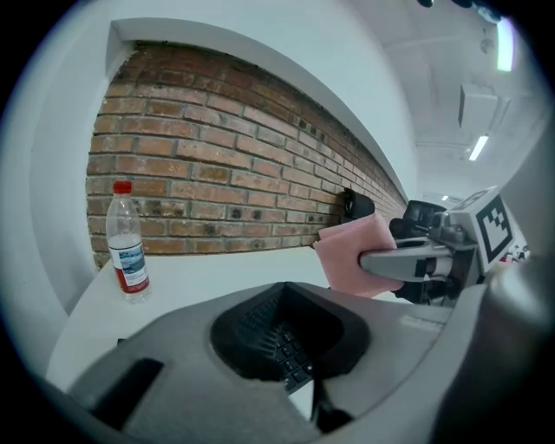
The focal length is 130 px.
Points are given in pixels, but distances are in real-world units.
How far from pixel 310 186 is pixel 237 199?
340 mm

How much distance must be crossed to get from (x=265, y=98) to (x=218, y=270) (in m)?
0.612

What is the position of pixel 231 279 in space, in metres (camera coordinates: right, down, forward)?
(-0.134, 0.160, 0.318)

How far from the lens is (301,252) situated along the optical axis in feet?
1.912

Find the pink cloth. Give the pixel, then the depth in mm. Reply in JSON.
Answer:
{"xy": [351, 257], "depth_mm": 150}

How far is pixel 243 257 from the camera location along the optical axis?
0.449m

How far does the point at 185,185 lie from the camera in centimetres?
32.7

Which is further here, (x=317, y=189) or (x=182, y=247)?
(x=317, y=189)

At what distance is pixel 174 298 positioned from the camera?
0.205 meters

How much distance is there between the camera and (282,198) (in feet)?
1.726

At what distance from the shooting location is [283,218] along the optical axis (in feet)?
1.811

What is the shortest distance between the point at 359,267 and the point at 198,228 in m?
0.433

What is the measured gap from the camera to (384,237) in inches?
5.29

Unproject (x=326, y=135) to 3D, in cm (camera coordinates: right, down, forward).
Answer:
(22.9, -43.0, 58.1)

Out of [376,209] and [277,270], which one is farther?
[376,209]

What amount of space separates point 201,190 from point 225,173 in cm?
9.4

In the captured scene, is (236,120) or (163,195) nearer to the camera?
(163,195)

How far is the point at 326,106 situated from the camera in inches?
18.02
